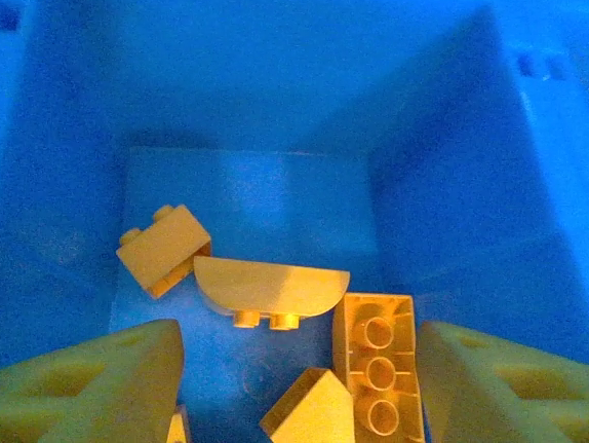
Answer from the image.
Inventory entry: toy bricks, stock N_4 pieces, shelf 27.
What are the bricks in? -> The bricks are in a blue plastic bin.
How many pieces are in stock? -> The entry lists N_4 pieces in stock.
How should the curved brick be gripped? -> Grip it gently across its flat sides so that it doesn't roll or slip.
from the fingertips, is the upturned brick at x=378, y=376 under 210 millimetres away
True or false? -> True
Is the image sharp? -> No, it looks somewhat soft and grainy, and the gripper fingers are blurry.
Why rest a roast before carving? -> Resting lets the juices settle back into the meat so that less is lost when it's cut.
